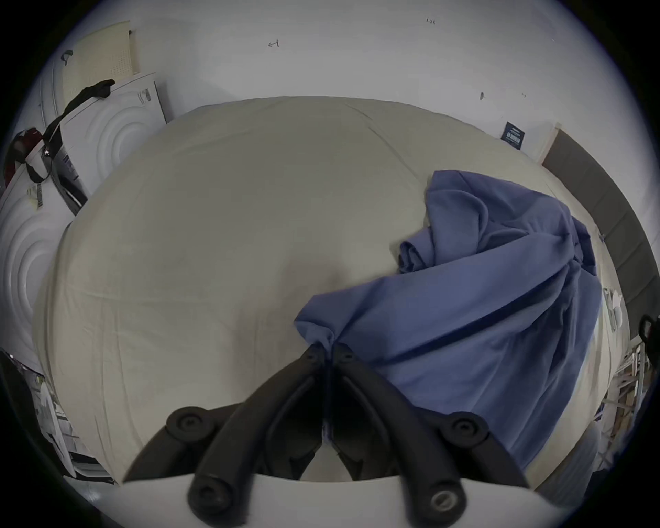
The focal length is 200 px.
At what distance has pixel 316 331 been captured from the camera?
11.4cm

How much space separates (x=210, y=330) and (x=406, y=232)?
0.178 m

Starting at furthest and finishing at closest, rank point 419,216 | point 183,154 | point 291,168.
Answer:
point 183,154 → point 291,168 → point 419,216

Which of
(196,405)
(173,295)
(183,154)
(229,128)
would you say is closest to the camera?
(196,405)

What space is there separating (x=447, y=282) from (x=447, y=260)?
0.029 m

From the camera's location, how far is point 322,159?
0.762 feet

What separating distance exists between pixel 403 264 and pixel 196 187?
258 millimetres

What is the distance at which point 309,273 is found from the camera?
0.464 feet

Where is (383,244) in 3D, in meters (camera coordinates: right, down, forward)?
(0.045, -0.017, 0.159)

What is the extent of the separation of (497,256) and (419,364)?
12.7 cm

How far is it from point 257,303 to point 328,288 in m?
0.051

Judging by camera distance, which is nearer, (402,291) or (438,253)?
(402,291)

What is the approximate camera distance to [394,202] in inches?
7.43

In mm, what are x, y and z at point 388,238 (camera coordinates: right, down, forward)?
(51, -23, 163)

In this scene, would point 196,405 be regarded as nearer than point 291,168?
Yes

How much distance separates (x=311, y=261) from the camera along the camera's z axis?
0.483ft

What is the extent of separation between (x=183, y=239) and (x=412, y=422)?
216 mm

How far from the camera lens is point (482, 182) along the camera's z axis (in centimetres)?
19.2

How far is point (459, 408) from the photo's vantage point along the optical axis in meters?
0.090

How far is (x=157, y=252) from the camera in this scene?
146 millimetres

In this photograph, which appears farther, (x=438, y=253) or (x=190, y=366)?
(x=438, y=253)

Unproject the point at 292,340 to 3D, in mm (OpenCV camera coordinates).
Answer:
(-24, 48, 115)

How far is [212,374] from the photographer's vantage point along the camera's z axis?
0.098m
